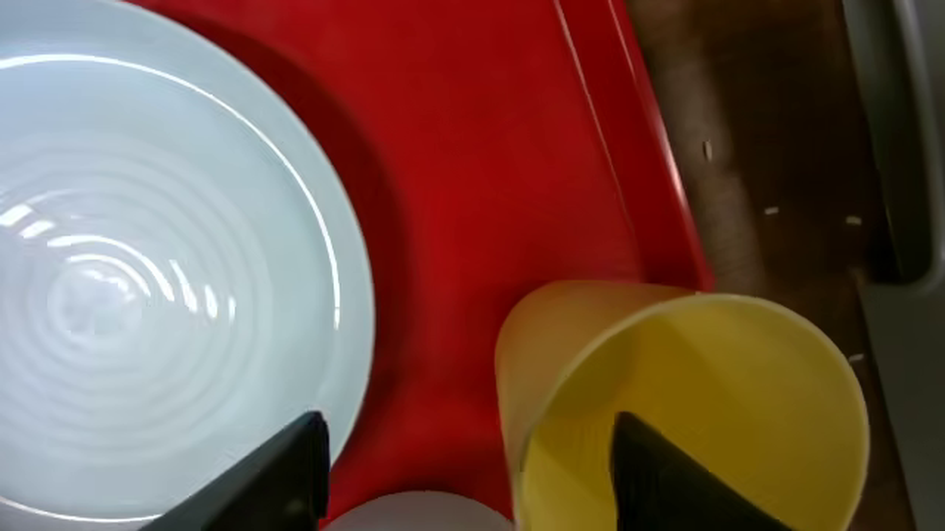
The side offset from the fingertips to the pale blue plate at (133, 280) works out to 113mm to the left.
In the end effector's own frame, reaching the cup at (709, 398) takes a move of 68mm to the right, 21mm down and 34mm forward.
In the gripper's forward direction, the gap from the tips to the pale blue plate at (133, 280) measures 69mm.
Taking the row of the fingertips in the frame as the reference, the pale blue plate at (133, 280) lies above it.
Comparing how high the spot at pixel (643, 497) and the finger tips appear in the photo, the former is lower.
